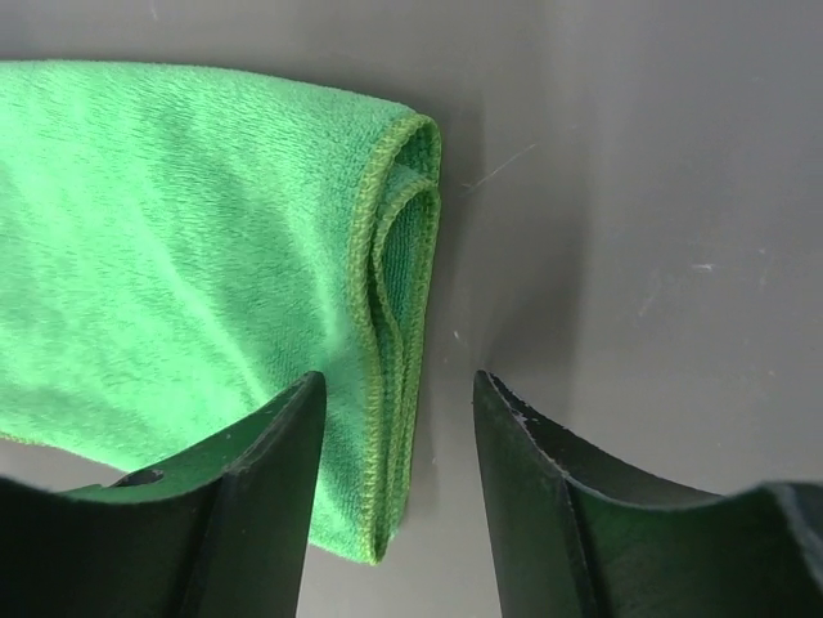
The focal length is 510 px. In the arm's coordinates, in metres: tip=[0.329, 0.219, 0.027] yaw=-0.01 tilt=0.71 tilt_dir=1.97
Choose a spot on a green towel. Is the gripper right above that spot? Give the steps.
Green towel: at (219, 232)
Where the gripper would land: (398, 381)
Offset right in the picture ≈ -0.052 m
Offset up in the picture ≈ 0.043 m
Picture right, in the arm's axes = (cos(yaw), sin(yaw)) = (cos(-0.01), sin(-0.01)) = (1.000, -0.010)
Picture up, in the arm's axes = (-sin(yaw), cos(yaw)) = (0.010, 1.000)
Move = offset right × picture right + offset up × picture up = -0.052 × (1.000, -0.010) + 0.043 × (0.010, 1.000) = (-0.052, 0.044) m
Goal = tip + move = (0.329, 0.219) + (-0.052, 0.044) = (0.277, 0.263) m
Distance to move = √((-0.052)² + 0.044²) = 0.068 m
Lined up (within 0.02 m)? 0.068 ≥ 0.02, so no
